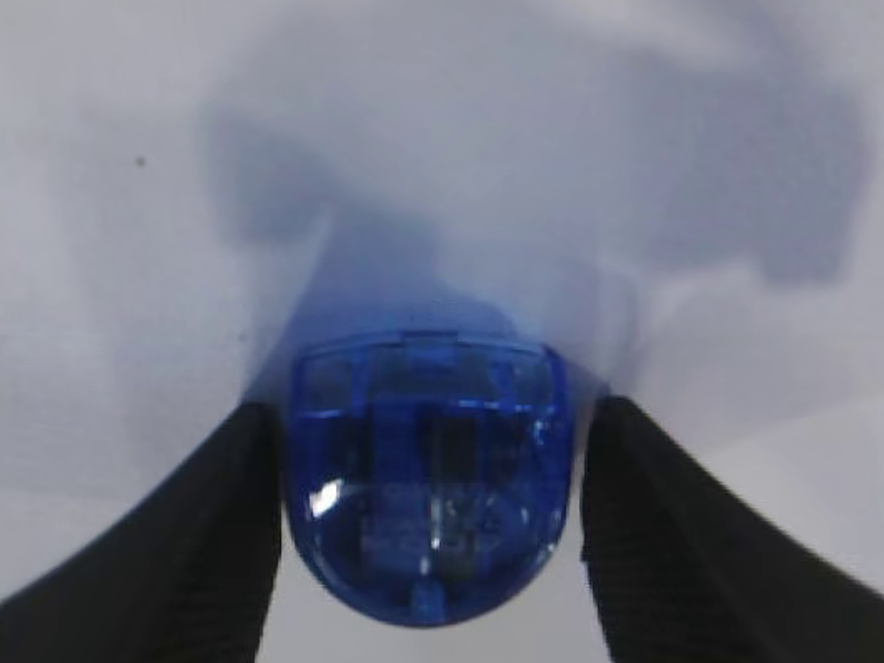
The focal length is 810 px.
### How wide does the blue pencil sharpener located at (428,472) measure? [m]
about 0.037m

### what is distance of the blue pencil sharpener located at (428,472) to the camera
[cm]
about 10.1cm

